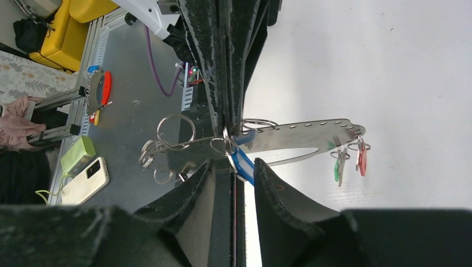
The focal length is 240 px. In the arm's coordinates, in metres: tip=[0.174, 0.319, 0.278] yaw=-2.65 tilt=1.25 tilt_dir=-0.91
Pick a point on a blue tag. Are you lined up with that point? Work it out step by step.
Blue tag: at (243, 162)
Where the gripper would land if it went straight down: (234, 164)
Gap right in the image ≈ 0.003 m
Gap up in the image ≈ 0.002 m
Image right, in the arm's axes = (cos(yaw), sin(yaw)) = (cos(-2.65), sin(-2.65)) = (-0.882, -0.472)
Image up, in the arm's axes = (-sin(yaw), cos(yaw)) = (0.472, -0.882)
Move = gap right * image right + gap up * image up = 0.003 * (-0.882, -0.472) + 0.002 * (0.472, -0.882) = (-0.002, -0.003) m
Target = tip + move = (0.174, 0.319) + (-0.002, -0.003) = (0.172, 0.316) m
Distance to move = sqrt((-0.002)^2 + (-0.003)^2) = 0.004 m
Lined up (within 0.02 m)? 0.004 < 0.02, so yes
